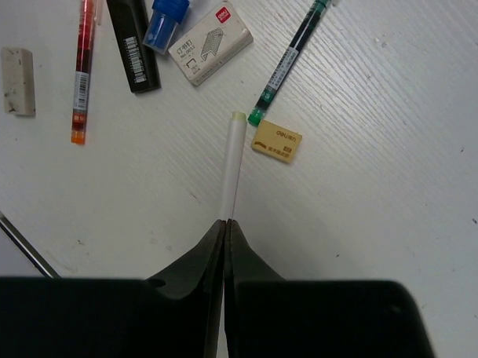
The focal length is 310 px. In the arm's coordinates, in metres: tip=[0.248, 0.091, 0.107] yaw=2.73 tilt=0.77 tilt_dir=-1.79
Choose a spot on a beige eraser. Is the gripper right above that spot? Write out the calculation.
Beige eraser: at (276, 141)
Spot straight below the gripper: (253, 197)
Gap right in the picture ≈ 0.018 m
Gap up in the picture ≈ 0.044 m
Picture right, in the arm's axes = (cos(yaw), sin(yaw)) = (cos(2.73), sin(2.73)) = (-0.916, 0.400)
Picture up, in the arm's axes = (-sin(yaw), cos(yaw)) = (-0.400, -0.916)
Move = gap right · picture right + gap up · picture up = 0.018 · (-0.916, 0.400) + 0.044 · (-0.400, -0.916) = (-0.034, -0.033) m
Goal = tip + move = (0.248, 0.091) + (-0.034, -0.033) = (0.214, 0.058) m
Length of the move = √((-0.034)² + (-0.033)²) = 0.047 m
Lined up (within 0.02 m)? 0.047 ≥ 0.02, so no
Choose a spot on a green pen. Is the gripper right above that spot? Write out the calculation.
Green pen: at (271, 90)
Spot straight below the gripper: (253, 197)
Gap right in the picture ≈ 0.013 m
Gap up in the picture ≈ 0.080 m
Picture right, in the arm's axes = (cos(yaw), sin(yaw)) = (cos(2.73), sin(2.73)) = (-0.916, 0.400)
Picture up, in the arm's axes = (-sin(yaw), cos(yaw)) = (-0.400, -0.916)
Move = gap right · picture right + gap up · picture up = 0.013 · (-0.916, 0.400) + 0.080 · (-0.400, -0.916) = (-0.044, -0.068) m
Goal = tip + move = (0.248, 0.091) + (-0.044, -0.068) = (0.204, 0.023) m
Length of the move = √((-0.044)² + (-0.068)²) = 0.081 m
Lined up (within 0.02 m)? 0.081 ≥ 0.02, so no
